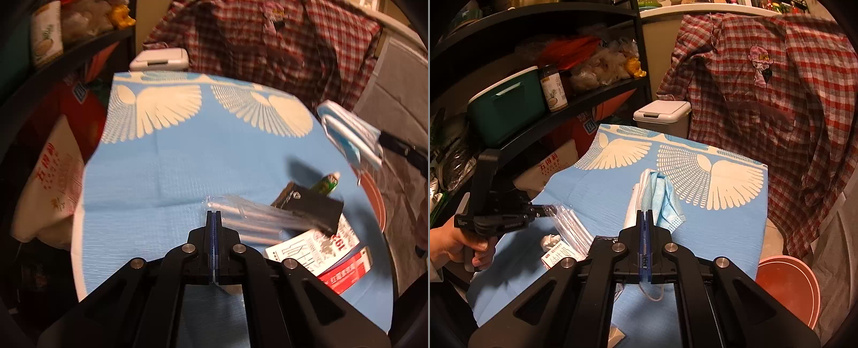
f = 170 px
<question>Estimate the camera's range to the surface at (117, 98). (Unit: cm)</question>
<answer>24.6</answer>
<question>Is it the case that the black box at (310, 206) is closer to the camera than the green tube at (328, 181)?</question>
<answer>Yep.</answer>
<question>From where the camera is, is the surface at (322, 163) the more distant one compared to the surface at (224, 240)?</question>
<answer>Yep.</answer>
